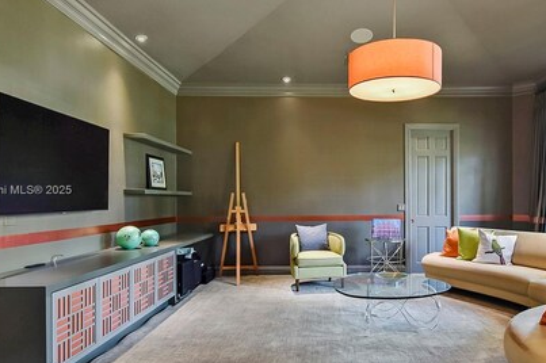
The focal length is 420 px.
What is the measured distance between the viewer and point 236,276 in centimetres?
662

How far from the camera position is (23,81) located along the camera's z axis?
360 cm

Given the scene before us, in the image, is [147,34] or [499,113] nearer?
[147,34]

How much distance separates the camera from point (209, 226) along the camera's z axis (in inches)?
276

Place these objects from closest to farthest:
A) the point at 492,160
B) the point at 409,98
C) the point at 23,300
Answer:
1. the point at 23,300
2. the point at 409,98
3. the point at 492,160

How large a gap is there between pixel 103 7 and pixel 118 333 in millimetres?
3112

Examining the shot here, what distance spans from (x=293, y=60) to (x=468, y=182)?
11.3 feet

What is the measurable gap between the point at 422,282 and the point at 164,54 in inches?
171

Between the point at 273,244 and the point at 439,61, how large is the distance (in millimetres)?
4449

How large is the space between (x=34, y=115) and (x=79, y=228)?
47.0 inches

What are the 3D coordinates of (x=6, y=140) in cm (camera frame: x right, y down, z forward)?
(-183, -28, 323)

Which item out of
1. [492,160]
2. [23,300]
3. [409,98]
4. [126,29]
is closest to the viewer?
[23,300]

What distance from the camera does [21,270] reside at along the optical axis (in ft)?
11.3

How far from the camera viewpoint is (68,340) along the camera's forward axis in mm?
3063

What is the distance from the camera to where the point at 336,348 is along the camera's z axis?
3.43 metres

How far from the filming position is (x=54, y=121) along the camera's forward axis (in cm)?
380

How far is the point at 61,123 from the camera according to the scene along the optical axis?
3893 mm

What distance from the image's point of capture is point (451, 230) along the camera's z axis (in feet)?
18.0

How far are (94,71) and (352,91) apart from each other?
108 inches

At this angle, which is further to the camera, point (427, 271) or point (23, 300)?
point (427, 271)

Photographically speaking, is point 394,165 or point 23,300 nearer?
point 23,300

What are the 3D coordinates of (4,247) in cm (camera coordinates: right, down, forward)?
(-194, 49, 338)

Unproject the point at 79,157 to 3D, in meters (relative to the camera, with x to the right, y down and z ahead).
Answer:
(-1.75, -0.21, 4.15)
